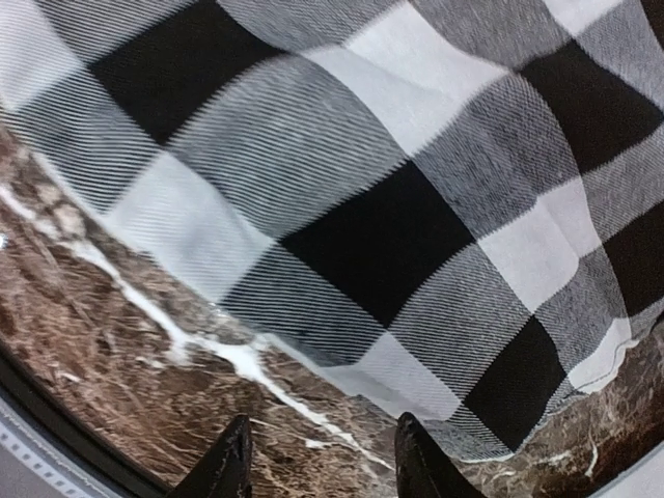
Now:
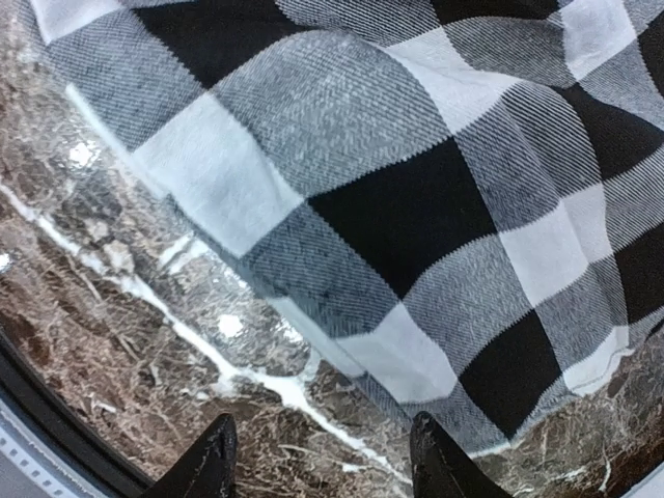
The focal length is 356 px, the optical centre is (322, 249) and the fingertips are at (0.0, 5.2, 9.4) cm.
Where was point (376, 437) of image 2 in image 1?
[338, 412]
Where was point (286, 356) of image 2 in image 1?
[237, 323]
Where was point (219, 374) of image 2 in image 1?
[171, 341]
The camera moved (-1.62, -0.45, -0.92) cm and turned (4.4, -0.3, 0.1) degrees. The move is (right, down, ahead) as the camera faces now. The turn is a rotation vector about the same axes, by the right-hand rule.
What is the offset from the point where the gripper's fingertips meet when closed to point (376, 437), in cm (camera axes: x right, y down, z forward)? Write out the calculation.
In image 1: (338, 412)
Lens distortion: too large to triangulate
Estimated depth ≈ 14.4 cm
Right of the camera ≈ 2.4 cm
Down from the camera ≈ 8.4 cm
Offset = (right, down, depth) − fingertips = (2.4, 8.4, 14.4) − (0.0, 5.2, 9.4) = (2.4, 3.2, 5.0) cm
Would closing now pinch that exact spot? no
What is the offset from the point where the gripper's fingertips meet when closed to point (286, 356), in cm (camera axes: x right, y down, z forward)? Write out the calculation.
In image 1: (237, 323)
Lens distortion: small
With the camera's turn undone = (237, 323) rotated by (-4.4, 0.3, -0.1) degrees = (238, 352)
Shift in x = 238 − 286 = -48 px
Pixels from centre = 238 − 322 = -84 px
Depth = (focal length × move right − pixels from centre × move ahead) ÷ shift = (356 × (-1.62) − (-84) × (-0.92)) ÷ (-48) = (-576.72 − 77.28) ÷ (-48) = -654 ÷ (-48) = 13.6 cm
Right of the camera = (x − centre x) × depth ÷ focal length = (286 − 322) × 13.6 ÷ 356 = -1.4 cm
Down from the camera = (y − centre y) × depth ÷ focal length = (356 − 249) × 13.6 ÷ 356 = 4.1 cm
Offset = (right, down, depth) − fingertips = (-1.4, 4.1, 13.6) − (0.0, 5.2, 9.4) = (-1.4, -1.1, 4.2) cm
Would closing now pinch that exact spot? no
